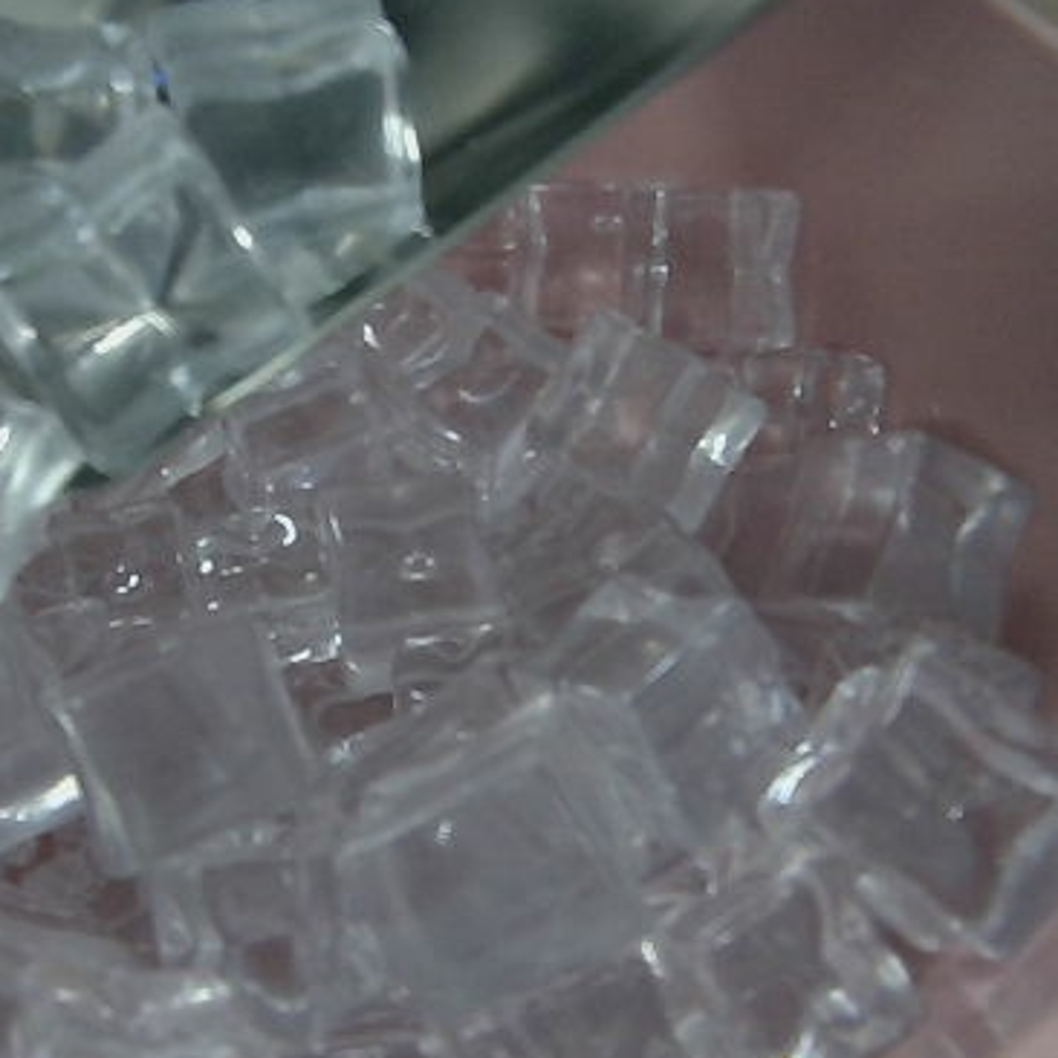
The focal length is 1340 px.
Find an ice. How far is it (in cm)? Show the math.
Position in the image: (284, 79)
Endpoints: (217, 165), (404, 79)
Size in pixels = √((404 - 217)² + (165 - 79)²) = 206 px
True size ≈ 1.6 cm
Distance = focal length × true size / size in pixels = 1340 × 1.6 / 206 = 10.4 cm
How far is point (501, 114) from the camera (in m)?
0.110
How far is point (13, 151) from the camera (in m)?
0.109
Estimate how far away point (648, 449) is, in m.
0.180
